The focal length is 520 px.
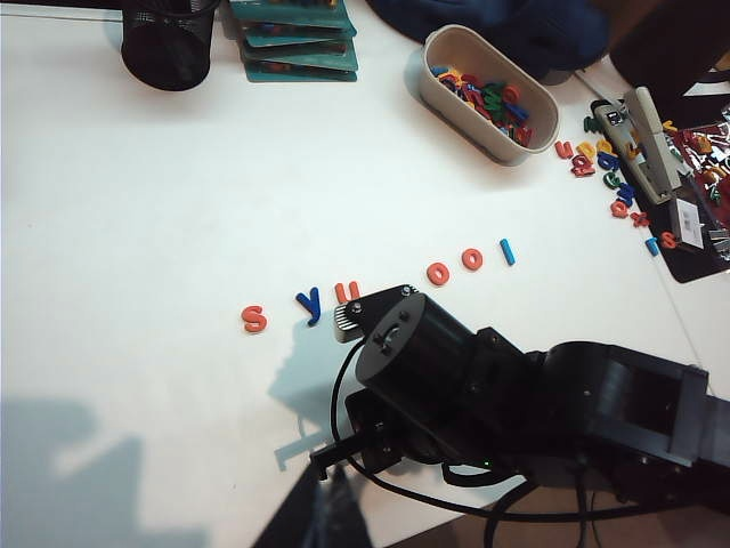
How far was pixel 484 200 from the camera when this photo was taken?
617mm

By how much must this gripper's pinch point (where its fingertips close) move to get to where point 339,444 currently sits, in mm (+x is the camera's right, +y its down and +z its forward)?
(-16, 80, 267)

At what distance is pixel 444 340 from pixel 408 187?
1.134 ft

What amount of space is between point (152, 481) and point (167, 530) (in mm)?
37

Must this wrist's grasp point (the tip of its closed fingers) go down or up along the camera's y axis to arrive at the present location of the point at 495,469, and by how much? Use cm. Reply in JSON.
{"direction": "down", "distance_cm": 6.6}

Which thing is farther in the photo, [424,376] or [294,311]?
[294,311]

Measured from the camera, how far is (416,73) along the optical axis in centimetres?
65.3

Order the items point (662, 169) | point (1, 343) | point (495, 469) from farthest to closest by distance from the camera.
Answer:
point (662, 169)
point (1, 343)
point (495, 469)

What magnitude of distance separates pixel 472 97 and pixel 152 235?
411 mm

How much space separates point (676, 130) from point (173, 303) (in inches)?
29.86

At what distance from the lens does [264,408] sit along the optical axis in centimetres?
44.3

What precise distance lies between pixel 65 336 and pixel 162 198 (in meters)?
0.15

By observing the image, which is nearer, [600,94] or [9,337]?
[9,337]

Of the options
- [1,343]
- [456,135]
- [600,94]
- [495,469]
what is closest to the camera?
[495,469]

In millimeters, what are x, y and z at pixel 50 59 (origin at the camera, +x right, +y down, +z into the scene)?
(-305, -203, 489)

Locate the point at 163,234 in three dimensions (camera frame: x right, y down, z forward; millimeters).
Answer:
(-190, -37, 467)

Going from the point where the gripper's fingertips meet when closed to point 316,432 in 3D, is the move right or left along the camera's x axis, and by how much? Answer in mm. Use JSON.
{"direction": "left", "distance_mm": 41}

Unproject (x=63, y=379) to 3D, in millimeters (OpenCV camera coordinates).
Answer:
(-239, 80, 400)

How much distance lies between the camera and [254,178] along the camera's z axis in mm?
520

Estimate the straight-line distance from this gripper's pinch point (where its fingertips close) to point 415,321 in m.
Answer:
0.17

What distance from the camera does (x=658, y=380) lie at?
0.23m

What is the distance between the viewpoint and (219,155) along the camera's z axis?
515 millimetres

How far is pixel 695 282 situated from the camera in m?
0.69

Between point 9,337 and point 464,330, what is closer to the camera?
point 464,330

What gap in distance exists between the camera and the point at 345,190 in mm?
553

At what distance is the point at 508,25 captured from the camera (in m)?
0.64

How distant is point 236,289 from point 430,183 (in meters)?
0.26
